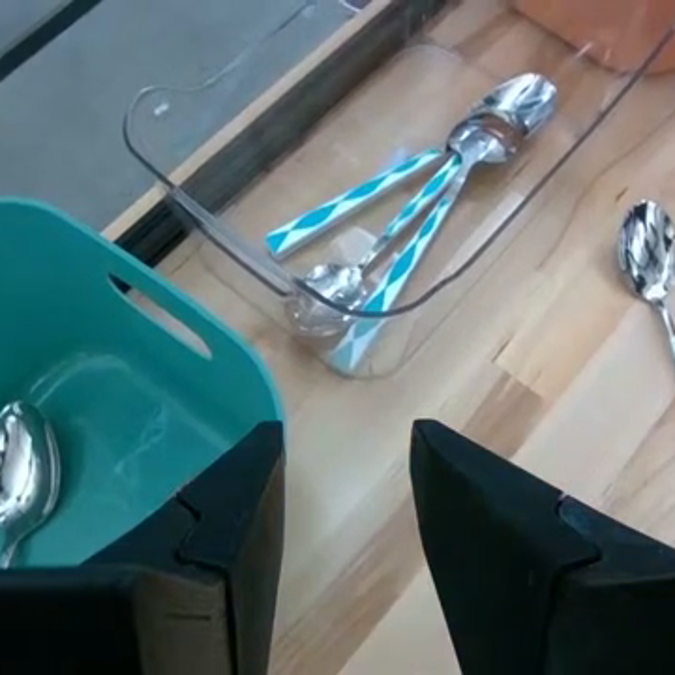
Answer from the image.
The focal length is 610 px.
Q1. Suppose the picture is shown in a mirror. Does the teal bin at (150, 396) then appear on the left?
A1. no

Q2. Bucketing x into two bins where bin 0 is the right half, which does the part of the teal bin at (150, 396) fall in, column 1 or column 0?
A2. column 1

